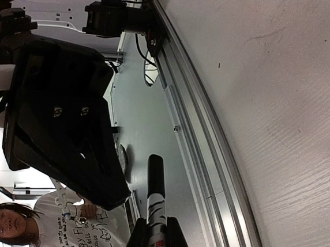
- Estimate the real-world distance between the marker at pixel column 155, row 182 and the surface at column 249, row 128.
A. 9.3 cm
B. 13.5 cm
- B
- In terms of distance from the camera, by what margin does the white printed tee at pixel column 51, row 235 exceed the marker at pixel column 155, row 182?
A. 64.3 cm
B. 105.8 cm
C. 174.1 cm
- A
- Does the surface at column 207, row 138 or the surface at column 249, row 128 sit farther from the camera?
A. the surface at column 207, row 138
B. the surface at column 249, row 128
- A
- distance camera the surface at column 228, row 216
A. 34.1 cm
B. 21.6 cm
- B
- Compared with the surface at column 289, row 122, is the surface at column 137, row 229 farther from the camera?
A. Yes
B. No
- B
